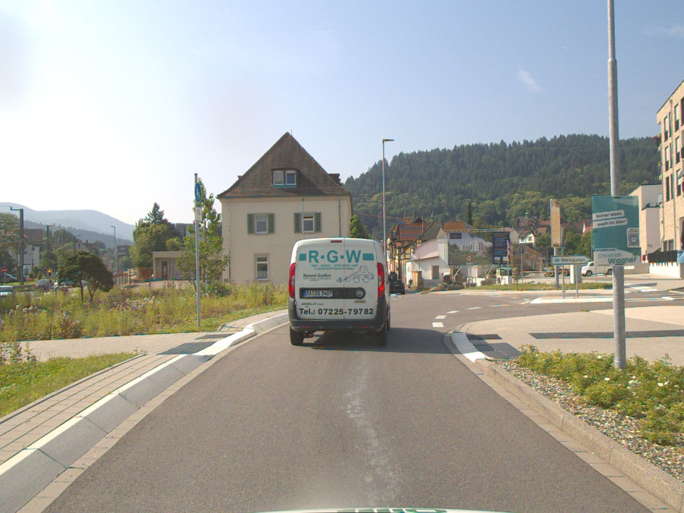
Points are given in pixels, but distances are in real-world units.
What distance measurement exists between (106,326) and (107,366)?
694cm

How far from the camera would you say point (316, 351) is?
11.6 metres

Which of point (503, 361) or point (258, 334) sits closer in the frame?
point (503, 361)

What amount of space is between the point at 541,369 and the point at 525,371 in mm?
206

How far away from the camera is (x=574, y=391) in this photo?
7400mm

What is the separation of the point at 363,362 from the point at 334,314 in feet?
5.26

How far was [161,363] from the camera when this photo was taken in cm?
915

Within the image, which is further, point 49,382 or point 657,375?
point 49,382

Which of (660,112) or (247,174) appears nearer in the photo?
(247,174)

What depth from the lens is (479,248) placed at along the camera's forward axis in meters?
66.9

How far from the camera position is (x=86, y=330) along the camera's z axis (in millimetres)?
15436

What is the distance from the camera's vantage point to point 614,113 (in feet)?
28.1

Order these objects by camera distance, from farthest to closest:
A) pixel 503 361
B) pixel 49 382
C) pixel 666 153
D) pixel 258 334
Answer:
pixel 666 153 → pixel 258 334 → pixel 503 361 → pixel 49 382

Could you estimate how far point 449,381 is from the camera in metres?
8.61

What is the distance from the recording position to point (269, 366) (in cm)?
982

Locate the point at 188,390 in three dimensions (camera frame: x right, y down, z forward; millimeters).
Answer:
(-1754, 1461, 7911)

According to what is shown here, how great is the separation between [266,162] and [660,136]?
145ft

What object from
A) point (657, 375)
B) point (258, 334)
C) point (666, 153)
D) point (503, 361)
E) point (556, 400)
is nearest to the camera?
point (556, 400)

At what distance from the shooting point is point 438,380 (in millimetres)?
8637

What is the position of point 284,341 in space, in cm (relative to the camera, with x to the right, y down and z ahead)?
(-107, 152, 1292)

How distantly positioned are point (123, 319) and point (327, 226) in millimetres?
47215

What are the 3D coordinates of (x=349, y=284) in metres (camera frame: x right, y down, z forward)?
(0.12, 0.46, 11.71)

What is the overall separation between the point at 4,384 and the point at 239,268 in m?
54.0
